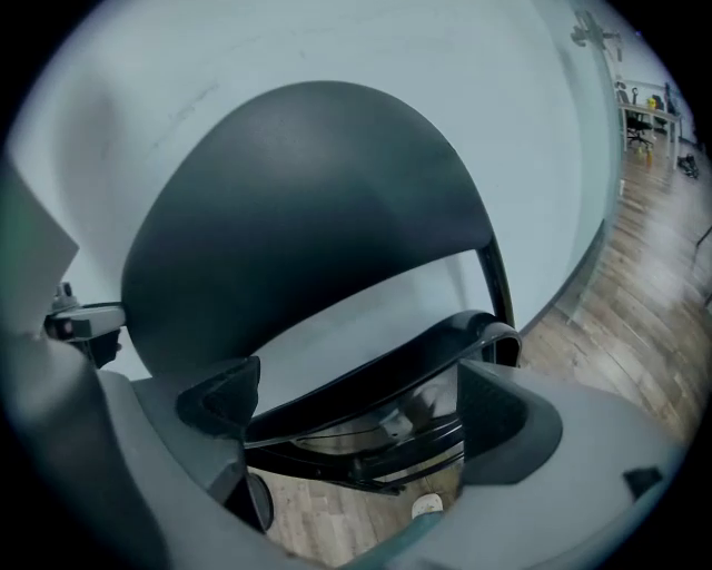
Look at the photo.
<question>is the backrest at <300, 212> further away than 1.6 inches from cam
Reply YES or NO.</question>
<answer>YES</answer>
<question>Need the closer of the surface at <432, 231> and the surface at <468, 273> to the camera.</question>
<answer>the surface at <432, 231></answer>
<question>what is distance of the surface at <284, 200> to the camera
[inches]</question>
<answer>3.8 inches</answer>
<question>How far does the surface at <229, 200> lie from the point of view of this shot in inches?</question>
<answer>3.5 inches</answer>
